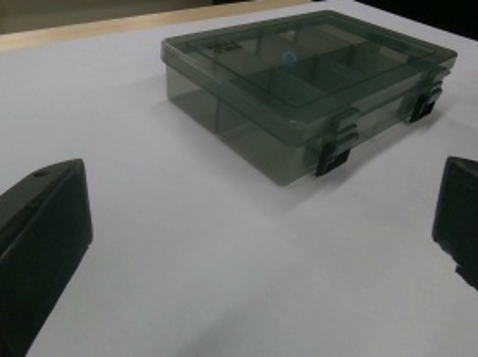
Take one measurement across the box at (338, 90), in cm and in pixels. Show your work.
True span ≈ 19.5 cm
Opposite edges: (193, 117), (447, 71)
Span in pixels = √((447 - 193)² + (117 - 71)²) = 258 px
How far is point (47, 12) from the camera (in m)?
1.385
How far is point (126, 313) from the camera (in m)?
0.151
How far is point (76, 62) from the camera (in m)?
0.327
